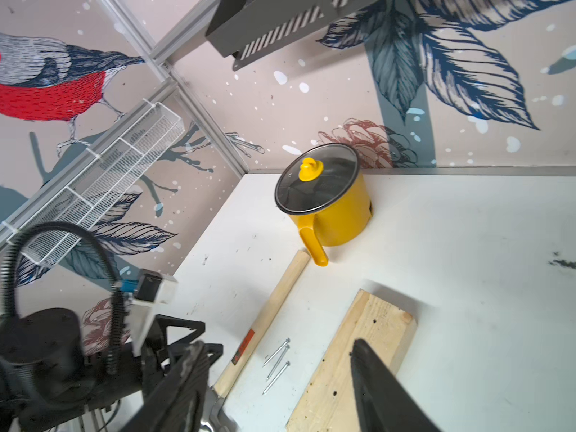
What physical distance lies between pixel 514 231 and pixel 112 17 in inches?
37.46

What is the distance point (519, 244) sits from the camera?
0.35 metres

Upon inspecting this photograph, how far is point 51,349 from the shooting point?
0.719ft

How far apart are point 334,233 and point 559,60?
367mm

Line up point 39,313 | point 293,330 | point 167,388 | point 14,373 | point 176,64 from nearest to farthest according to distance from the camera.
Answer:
point 167,388
point 14,373
point 39,313
point 293,330
point 176,64

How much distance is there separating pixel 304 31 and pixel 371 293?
36.9 centimetres

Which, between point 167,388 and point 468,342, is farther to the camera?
point 468,342

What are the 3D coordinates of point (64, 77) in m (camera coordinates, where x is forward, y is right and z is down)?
(0.554, -0.533, -0.307)

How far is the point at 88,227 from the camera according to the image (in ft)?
1.84

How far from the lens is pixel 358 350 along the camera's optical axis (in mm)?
82

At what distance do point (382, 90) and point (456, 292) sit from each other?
34.8cm

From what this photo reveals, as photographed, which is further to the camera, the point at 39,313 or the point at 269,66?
the point at 269,66

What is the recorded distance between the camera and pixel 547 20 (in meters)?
0.30

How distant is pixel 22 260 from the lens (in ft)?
1.77

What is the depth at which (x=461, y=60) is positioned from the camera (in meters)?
0.37

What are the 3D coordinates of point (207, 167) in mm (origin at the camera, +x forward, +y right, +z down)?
(844, -283, -160)

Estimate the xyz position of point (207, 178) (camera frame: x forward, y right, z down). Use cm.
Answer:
(85.0, -28.5, -12.5)

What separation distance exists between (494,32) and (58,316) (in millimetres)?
619

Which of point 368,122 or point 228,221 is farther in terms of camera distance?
point 228,221

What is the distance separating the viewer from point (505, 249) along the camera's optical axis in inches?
14.01

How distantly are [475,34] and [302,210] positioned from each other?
13.19 inches

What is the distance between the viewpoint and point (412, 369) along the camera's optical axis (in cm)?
32.6

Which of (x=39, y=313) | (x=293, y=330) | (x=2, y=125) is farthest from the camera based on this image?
(x=2, y=125)
